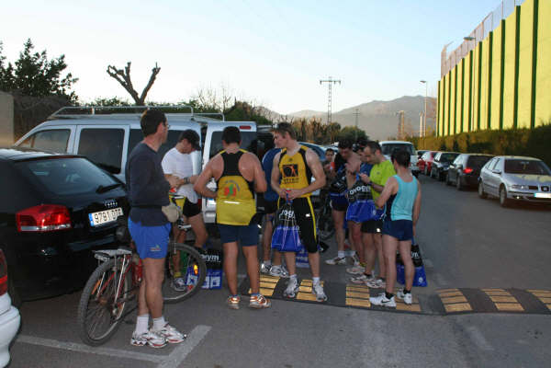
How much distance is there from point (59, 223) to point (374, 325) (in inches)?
127

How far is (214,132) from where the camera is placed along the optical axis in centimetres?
742

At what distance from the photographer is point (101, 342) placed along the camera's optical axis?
13.5ft

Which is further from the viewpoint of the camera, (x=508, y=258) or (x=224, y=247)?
(x=508, y=258)

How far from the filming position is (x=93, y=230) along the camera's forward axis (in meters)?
4.71

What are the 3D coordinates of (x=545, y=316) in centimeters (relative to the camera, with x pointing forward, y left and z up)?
(480, -281, -137)

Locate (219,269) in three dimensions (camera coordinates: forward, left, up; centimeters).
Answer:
(575, 70, -106)

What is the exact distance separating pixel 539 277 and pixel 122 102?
27.2 meters

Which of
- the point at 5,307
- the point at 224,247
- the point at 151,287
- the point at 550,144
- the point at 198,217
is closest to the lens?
the point at 5,307

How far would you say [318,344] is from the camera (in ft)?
13.6

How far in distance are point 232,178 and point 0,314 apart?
7.94 ft

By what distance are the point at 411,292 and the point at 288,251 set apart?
166cm

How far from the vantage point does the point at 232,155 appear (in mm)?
4840

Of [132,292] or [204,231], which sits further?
[204,231]

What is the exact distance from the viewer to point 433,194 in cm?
1777

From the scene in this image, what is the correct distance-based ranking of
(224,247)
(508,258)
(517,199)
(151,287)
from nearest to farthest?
(151,287) → (224,247) → (508,258) → (517,199)

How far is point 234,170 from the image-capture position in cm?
480

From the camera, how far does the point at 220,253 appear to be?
18.9 feet

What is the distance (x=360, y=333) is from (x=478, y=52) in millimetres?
40715

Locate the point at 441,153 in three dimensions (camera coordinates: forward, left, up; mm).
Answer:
(25984, -9331, 1732)

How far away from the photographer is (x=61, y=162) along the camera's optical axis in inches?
203

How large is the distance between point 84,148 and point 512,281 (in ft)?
21.6

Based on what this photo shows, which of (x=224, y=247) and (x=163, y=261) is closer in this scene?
(x=163, y=261)
